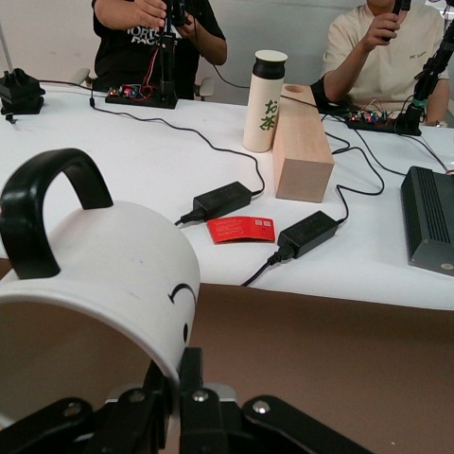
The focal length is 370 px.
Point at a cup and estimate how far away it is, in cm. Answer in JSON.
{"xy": [95, 303], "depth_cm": 11.3}
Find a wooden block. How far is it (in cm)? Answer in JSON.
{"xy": [303, 160], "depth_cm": 67.7}
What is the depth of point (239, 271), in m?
0.579
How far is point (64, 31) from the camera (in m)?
1.798
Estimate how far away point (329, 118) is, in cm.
104.3
